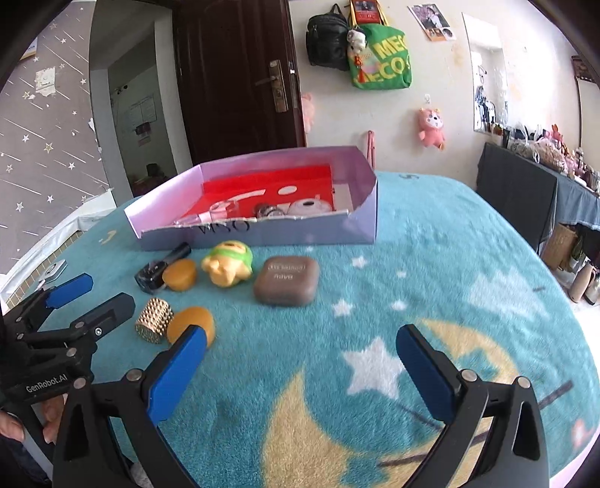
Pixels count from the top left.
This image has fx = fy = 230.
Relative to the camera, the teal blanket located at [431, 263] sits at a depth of 19.2 cm.
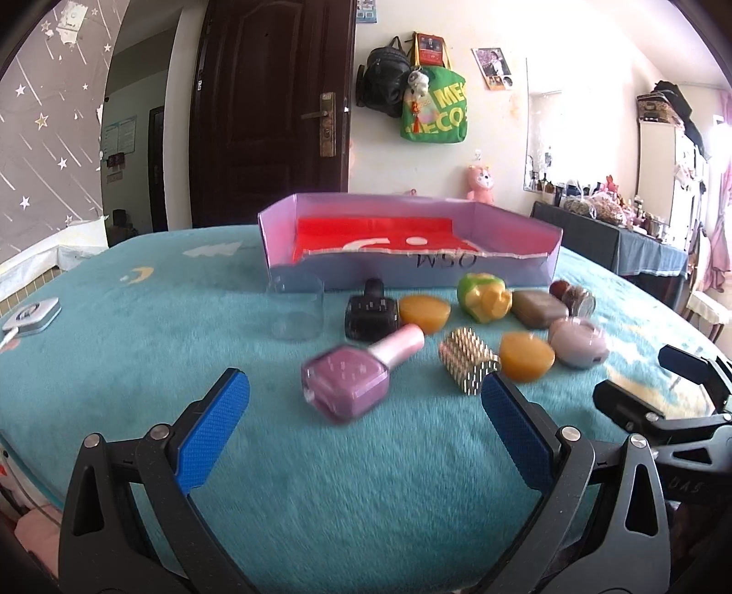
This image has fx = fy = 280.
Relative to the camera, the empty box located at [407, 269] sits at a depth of 24.2 cm.
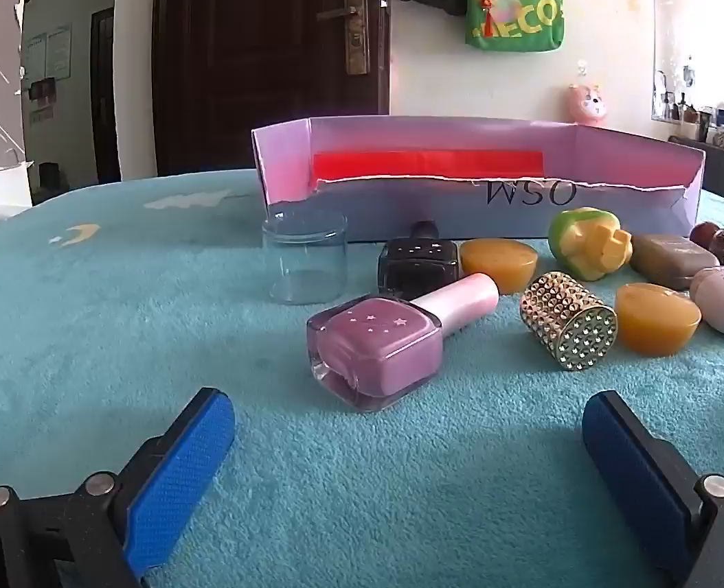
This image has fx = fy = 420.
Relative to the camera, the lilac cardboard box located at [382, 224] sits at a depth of 24.2 cm.
